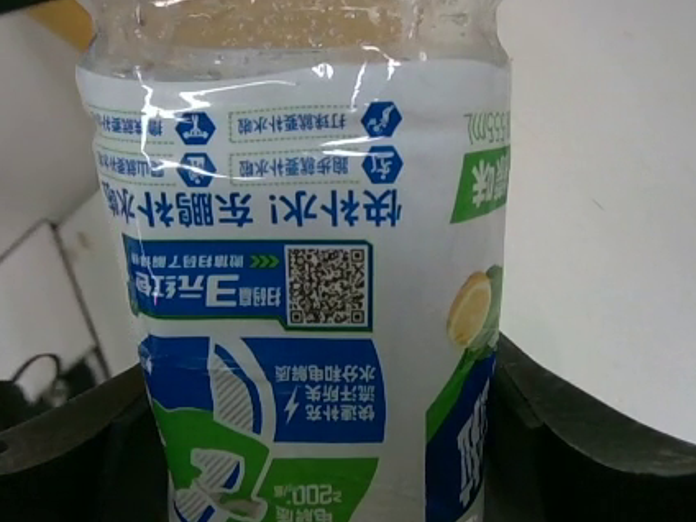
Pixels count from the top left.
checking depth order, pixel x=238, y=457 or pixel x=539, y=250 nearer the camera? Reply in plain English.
Pretty sure it's pixel x=238, y=457.
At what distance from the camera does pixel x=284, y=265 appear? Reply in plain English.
0.086 m from the camera.
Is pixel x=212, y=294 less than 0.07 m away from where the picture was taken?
Nope
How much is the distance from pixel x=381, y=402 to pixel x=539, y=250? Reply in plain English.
Approximately 0.408 m.
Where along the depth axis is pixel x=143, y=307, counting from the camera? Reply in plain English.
That's 0.091 m.
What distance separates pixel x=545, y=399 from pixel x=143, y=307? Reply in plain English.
Estimated: 0.058 m.
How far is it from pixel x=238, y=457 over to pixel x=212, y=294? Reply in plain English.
They're about 0.024 m apart.
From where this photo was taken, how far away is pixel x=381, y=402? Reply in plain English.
Close to 0.090 m.
